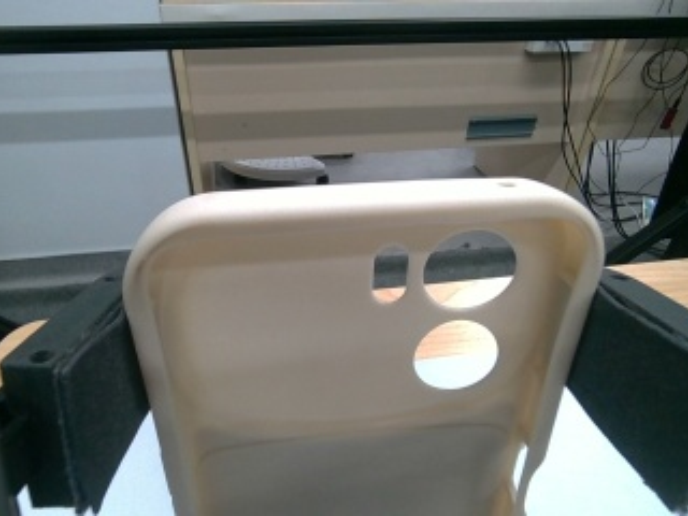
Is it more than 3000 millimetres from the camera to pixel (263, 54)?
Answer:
No.
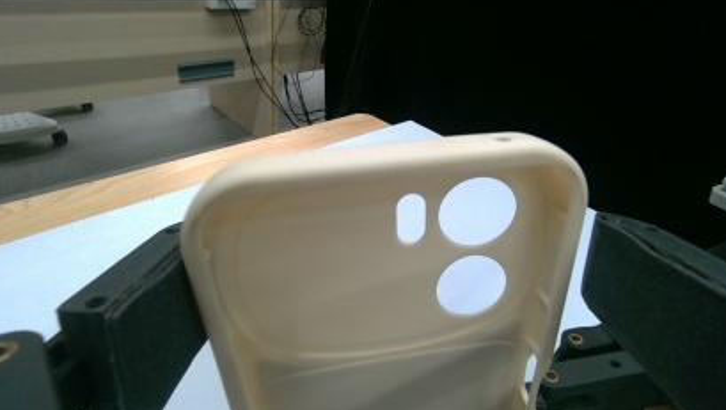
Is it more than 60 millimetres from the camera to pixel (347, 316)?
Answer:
Yes.
